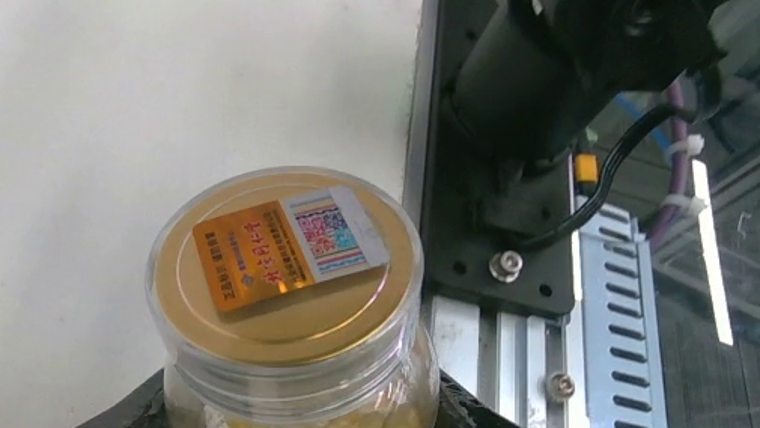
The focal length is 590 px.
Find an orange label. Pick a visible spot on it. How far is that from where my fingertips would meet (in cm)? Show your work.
Where the fingertips would meet: pixel (311, 376), depth ≈ 14.9 cm
Orange label: pixel (271, 249), depth ≈ 8.2 cm
Forward = object depth − fingertip depth = 8.2 − 14.9 = -6.7 cm
Right of the fingertips ≈ -0.6 cm
Down from the fingertips ≈ -2.6 cm
Distance = √(forward² + right² + down²) = √((-6.7)² + (-0.6)² + (-2.6)²) = 7.2 cm
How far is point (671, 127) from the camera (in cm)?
31.8
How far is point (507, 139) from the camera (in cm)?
25.5
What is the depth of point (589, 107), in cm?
23.5
